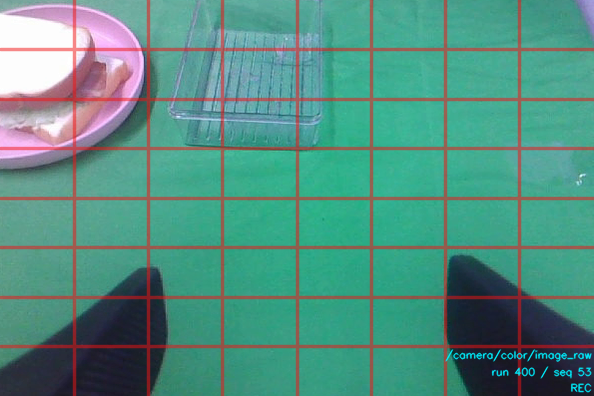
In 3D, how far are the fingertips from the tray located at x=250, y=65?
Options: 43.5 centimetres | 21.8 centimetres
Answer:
43.5 centimetres
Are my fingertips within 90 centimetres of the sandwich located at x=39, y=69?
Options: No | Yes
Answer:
Yes
